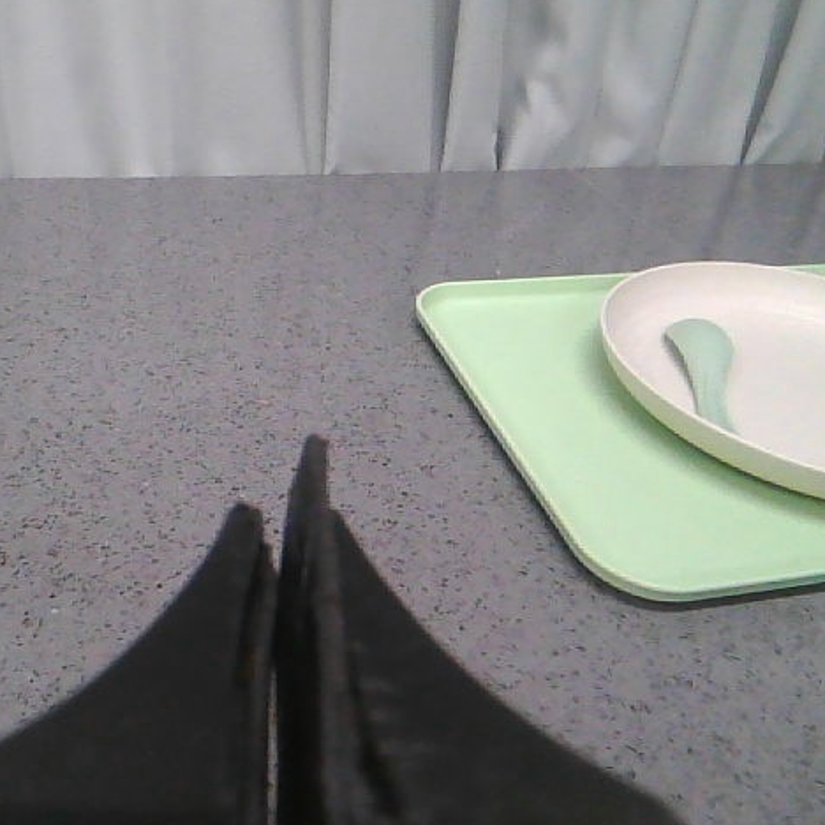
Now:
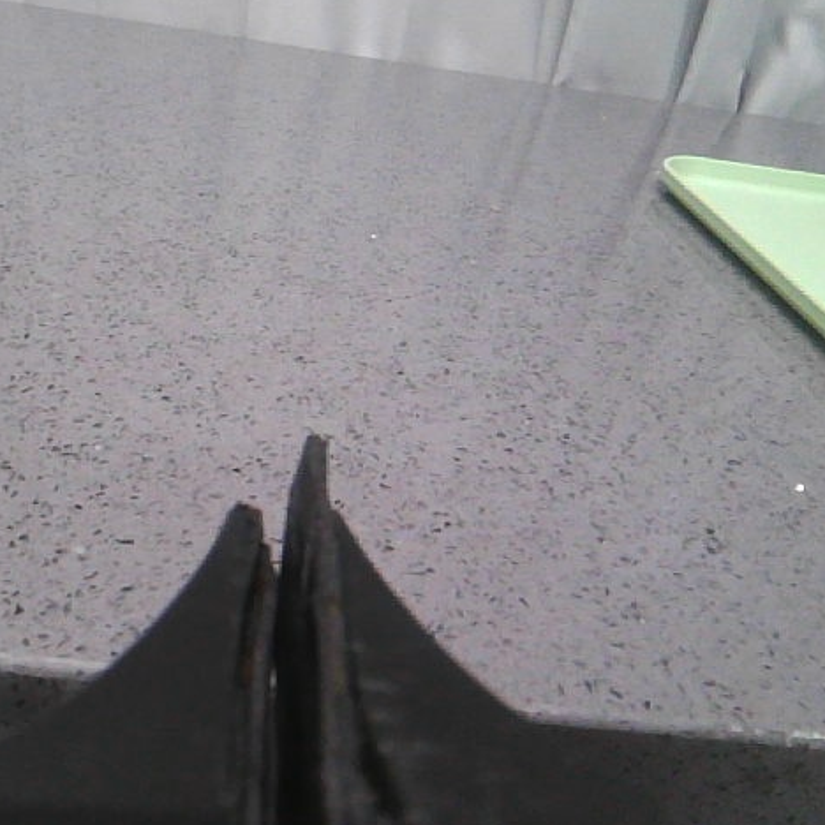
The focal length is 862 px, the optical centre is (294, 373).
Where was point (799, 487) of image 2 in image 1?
hidden
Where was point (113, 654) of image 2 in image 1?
out of view
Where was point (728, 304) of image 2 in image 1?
[470, 487]
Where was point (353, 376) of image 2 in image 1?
hidden
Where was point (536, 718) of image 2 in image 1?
out of view
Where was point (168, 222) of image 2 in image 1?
out of view
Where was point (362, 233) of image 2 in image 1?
[131, 483]
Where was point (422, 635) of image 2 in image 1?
on the gripper
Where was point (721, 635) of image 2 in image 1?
out of view
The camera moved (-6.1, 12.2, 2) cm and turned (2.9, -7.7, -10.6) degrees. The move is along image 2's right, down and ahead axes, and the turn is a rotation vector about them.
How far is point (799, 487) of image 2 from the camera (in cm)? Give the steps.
In image 1: hidden, so can't triangulate
Depth by eye ≈ 25.7 cm
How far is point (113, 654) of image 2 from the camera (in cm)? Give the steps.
In image 1: out of view, so can't triangulate
Depth by eye ≈ 17.1 cm
